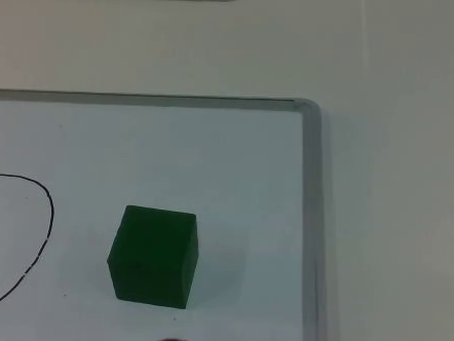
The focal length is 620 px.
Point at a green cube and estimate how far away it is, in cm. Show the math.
Pixel: (153, 256)
Endpoints: (146, 302), (159, 209)
Size in pixels = √((159 − 146)² + (302 − 209)²) = 94 px
True size ≈ 6.4 cm
Depth = focal length × true size / size in pixels = 620 × 6.4 / 94 = 42.2 cm
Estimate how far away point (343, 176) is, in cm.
51.4
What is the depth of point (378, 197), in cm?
49.7
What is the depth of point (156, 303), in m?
0.43
